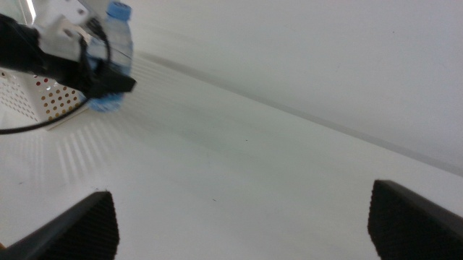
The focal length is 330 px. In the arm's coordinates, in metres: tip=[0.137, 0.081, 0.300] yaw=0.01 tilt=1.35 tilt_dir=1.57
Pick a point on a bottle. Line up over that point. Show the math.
Bottle: pixel (119, 36)
Spot straight below the gripper: below the picture
Offset right in the picture ≈ -0.158 m
Offset up in the picture ≈ 0.360 m
Picture right, in the arm's axes = (cos(yaw), sin(yaw)) = (cos(0.01), sin(0.01)) = (1.000, 0.010)
Picture up, in the arm's axes = (-sin(yaw), cos(yaw)) = (-0.010, 1.000)
Move = offset right × picture right + offset up × picture up = -0.158 × (1.000, 0.010) + 0.360 × (-0.010, 1.000) = (-0.162, 0.358) m
Goal = tip + move = (0.137, 0.081) + (-0.162, 0.358) = (-0.025, 0.439) m
Distance to move = √((-0.162)² + 0.358²) = 0.393 m
Already lined up (within 0.02 m)? 0.393 ≥ 0.02, so no
